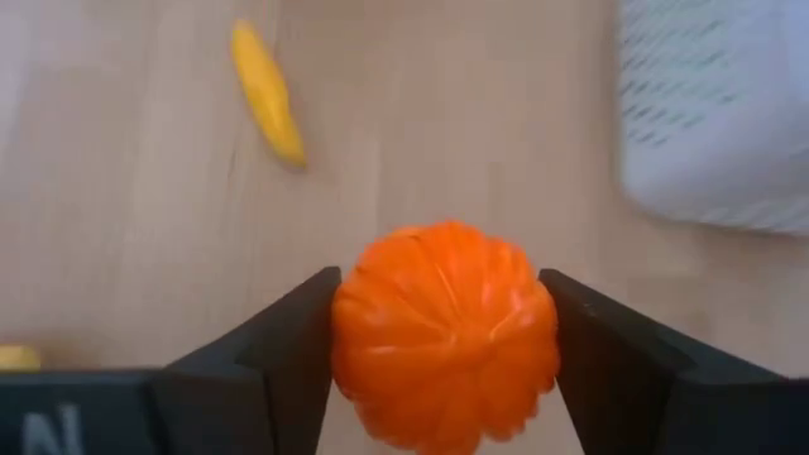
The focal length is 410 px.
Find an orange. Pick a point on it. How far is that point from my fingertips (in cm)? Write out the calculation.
Where the fingertips would meet: pixel (442, 295), depth ≈ 10.9 cm
Orange: pixel (445, 331), depth ≈ 8.1 cm
Ahead = object depth - fingertip depth = 8.1 - 10.9 = -2.8 cm
Right of the fingertips ≈ -0.2 cm
Down from the fingertips ≈ 0.2 cm
Distance = sqrt(ahead^2 + right^2 + down^2) = sqrt((-2.8)^2 + (-0.2)^2 + 0.2^2) = 2.8 cm
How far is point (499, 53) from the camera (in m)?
0.189
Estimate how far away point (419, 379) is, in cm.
8.1
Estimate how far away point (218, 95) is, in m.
0.171
